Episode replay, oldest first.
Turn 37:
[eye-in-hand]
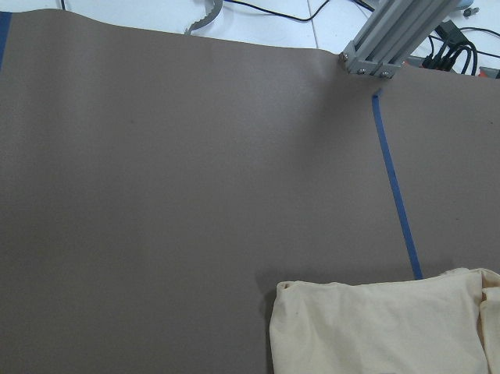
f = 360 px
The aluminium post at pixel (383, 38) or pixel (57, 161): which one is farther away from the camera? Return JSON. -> {"answer": "aluminium post at pixel (383, 38)"}
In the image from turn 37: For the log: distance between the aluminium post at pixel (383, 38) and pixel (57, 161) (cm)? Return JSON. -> {"answer_cm": 35.3}
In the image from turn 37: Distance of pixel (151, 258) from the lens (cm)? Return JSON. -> {"answer_cm": 29.7}
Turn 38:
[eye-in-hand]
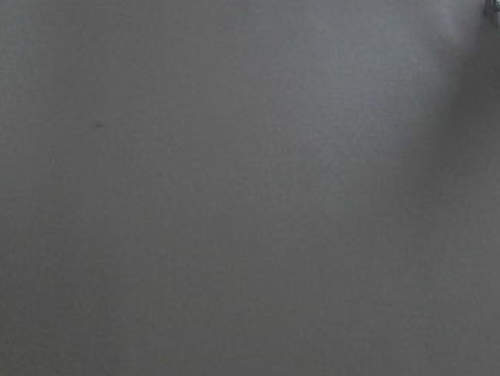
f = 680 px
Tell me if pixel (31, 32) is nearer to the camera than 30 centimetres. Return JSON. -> {"answer": false}
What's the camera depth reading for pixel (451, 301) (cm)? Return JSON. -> {"answer_cm": 34.4}
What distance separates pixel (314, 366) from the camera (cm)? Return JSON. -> {"answer_cm": 31.5}
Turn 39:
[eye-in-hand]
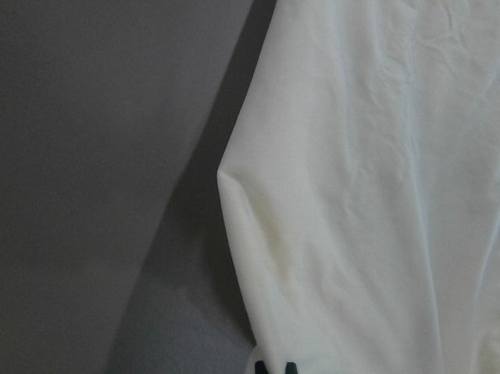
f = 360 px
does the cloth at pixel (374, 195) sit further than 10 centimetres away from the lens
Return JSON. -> {"answer": true}
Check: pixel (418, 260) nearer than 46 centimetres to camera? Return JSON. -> {"answer": true}
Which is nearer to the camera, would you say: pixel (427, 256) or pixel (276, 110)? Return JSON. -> {"answer": "pixel (276, 110)"}
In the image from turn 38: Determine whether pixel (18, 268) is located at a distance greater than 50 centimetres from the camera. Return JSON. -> {"answer": false}
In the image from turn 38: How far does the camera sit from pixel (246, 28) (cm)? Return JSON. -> {"answer_cm": 39.8}
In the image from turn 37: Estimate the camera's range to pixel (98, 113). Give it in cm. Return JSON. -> {"answer_cm": 33.2}
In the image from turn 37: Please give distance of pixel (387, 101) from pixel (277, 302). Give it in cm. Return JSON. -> {"answer_cm": 28.7}
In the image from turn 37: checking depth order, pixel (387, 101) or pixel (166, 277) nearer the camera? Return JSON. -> {"answer": "pixel (166, 277)"}
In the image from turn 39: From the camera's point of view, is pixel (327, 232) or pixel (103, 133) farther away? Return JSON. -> {"answer": "pixel (327, 232)"}
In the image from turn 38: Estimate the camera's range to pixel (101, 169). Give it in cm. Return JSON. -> {"answer_cm": 34.1}
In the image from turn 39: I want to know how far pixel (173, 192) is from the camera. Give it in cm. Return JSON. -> {"answer_cm": 18.4}
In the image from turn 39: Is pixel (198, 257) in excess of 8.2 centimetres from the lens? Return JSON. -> {"answer": true}
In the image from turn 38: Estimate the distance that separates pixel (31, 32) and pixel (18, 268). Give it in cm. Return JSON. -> {"answer_cm": 12.8}
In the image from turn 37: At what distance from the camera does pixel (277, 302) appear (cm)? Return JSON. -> {"answer_cm": 30.1}
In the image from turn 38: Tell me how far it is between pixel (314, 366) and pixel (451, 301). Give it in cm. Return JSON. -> {"answer_cm": 8.4}
